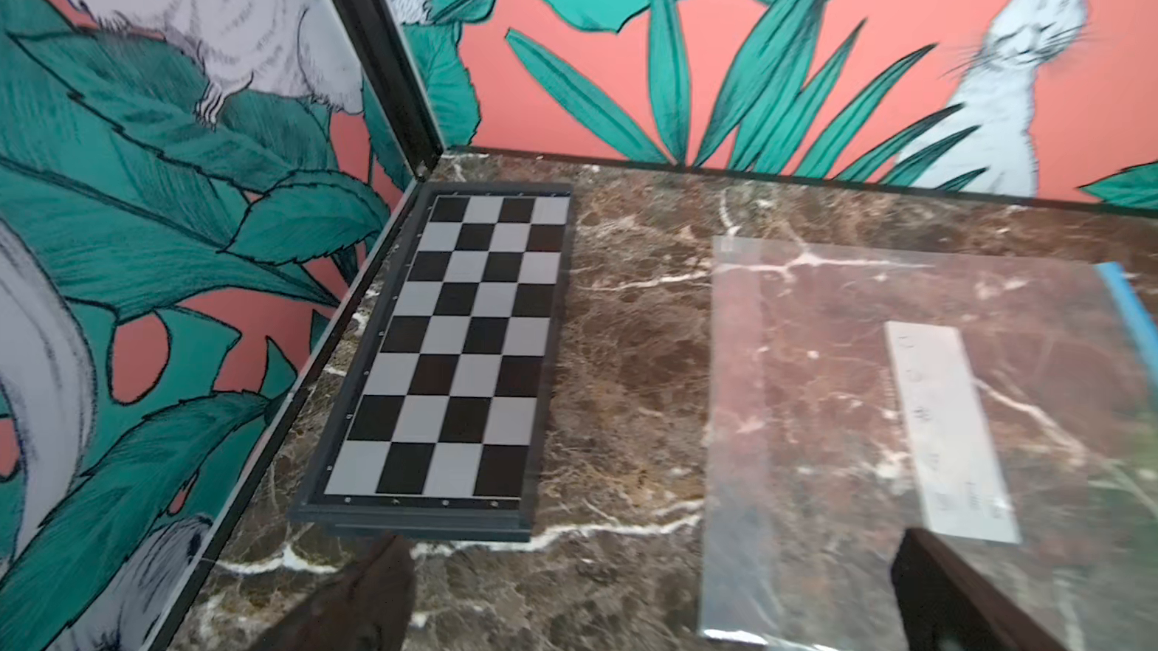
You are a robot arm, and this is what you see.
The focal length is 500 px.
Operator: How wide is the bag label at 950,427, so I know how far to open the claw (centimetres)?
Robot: 5.8
